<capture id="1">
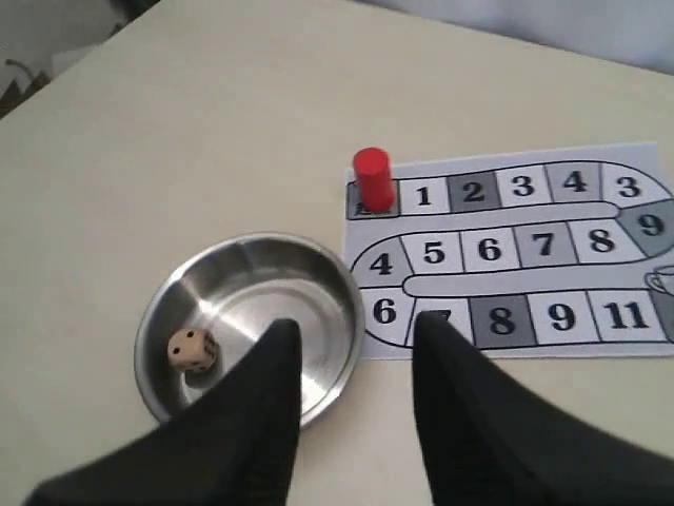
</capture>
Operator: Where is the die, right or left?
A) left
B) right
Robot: A
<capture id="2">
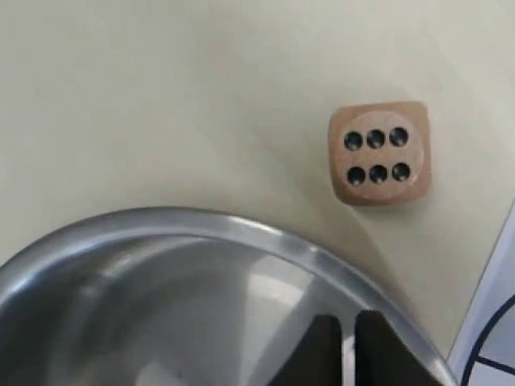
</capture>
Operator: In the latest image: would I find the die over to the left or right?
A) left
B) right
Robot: B
